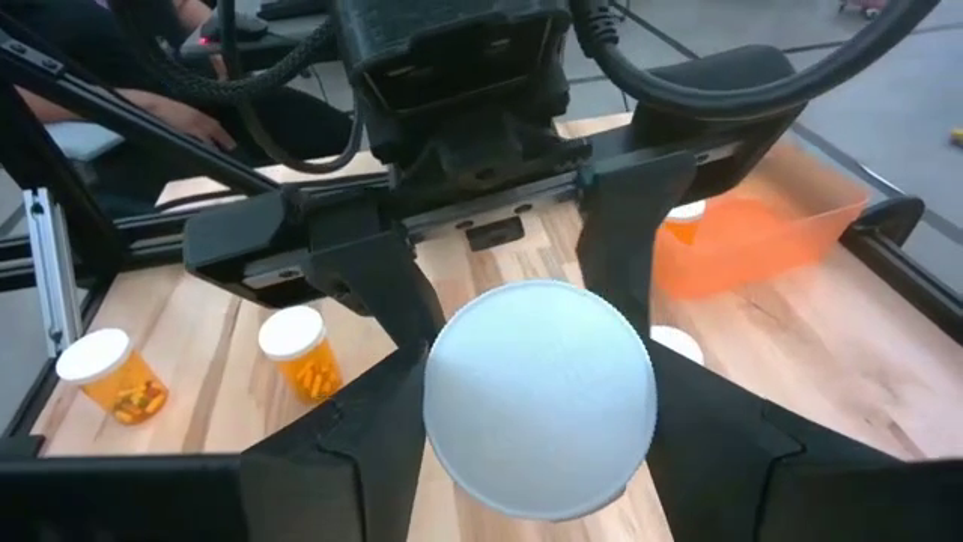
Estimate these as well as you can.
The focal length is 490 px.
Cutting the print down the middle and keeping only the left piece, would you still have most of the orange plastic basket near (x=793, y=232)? no
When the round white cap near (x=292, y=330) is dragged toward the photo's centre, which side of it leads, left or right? right
